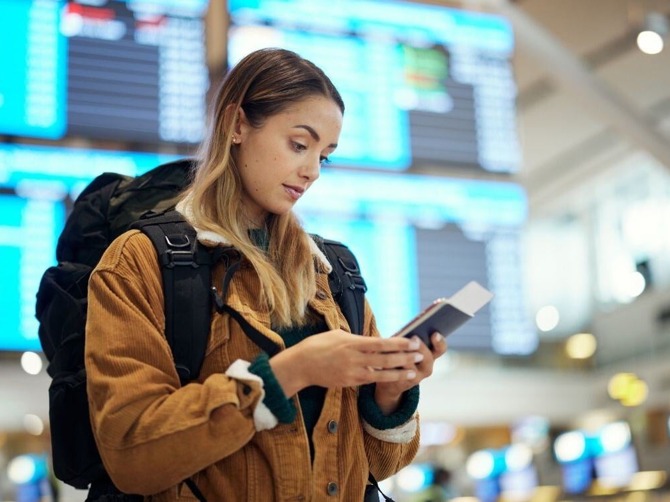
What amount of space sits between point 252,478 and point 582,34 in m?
8.35

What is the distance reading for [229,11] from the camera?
18.2 ft

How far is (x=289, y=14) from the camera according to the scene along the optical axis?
18.7ft

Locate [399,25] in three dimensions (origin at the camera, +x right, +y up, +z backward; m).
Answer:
(0.42, 1.46, -5.97)

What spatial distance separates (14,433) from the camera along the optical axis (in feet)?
40.1

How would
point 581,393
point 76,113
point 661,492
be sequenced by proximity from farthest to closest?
point 581,393 > point 661,492 > point 76,113

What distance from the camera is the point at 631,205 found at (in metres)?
14.3

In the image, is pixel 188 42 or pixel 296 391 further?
pixel 188 42

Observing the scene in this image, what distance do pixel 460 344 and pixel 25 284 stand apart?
252 cm

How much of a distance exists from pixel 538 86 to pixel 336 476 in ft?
32.2

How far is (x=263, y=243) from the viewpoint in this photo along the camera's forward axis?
80.3 inches

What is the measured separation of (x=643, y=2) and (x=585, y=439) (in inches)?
251

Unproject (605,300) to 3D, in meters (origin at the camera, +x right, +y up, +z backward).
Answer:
(4.64, -0.85, -15.78)

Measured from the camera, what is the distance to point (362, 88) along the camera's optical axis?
5725 millimetres

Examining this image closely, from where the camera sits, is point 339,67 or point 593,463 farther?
point 593,463

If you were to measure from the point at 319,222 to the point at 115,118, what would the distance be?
129 centimetres

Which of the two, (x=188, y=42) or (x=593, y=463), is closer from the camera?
(x=188, y=42)

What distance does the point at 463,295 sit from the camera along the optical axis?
1.74 metres

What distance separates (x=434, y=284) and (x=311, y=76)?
374 centimetres

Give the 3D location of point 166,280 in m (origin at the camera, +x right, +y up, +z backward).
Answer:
(-0.32, -0.06, -1.78)

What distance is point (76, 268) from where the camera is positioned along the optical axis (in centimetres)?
207

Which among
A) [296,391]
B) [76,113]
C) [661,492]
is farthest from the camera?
[661,492]

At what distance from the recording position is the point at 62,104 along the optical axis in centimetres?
511
